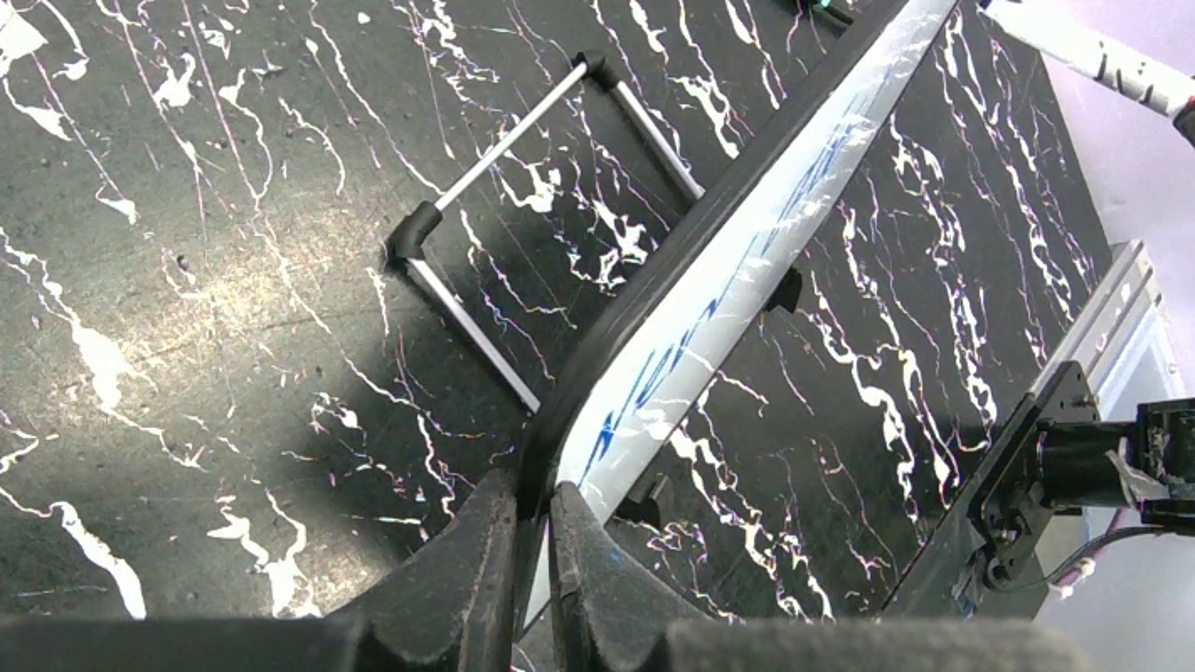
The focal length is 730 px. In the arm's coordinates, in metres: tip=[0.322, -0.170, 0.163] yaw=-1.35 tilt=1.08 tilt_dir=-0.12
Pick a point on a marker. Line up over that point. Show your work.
Marker: pixel (1098, 58)
Where the gripper would land: (325, 482)
Error right in the image ≈ 0.159 m
Error up in the image ≈ 0.122 m
Image right, in the arm's axes = (cos(yaw), sin(yaw)) = (cos(-1.35), sin(-1.35)) = (0.219, -0.976)
Image up, in the arm's axes = (-sin(yaw), cos(yaw)) = (0.976, 0.219)
Move = error right * image right + error up * image up = 0.159 * (0.219, -0.976) + 0.122 * (0.976, 0.219) = (0.154, -0.128) m
Goal = tip + move = (0.322, -0.170) + (0.154, -0.128) = (0.476, -0.298) m
Distance to move = sqrt(0.154^2 + (-0.128)^2) = 0.200 m
Lined up before the move (within 0.02 m)? 0.200 >= 0.02, so no
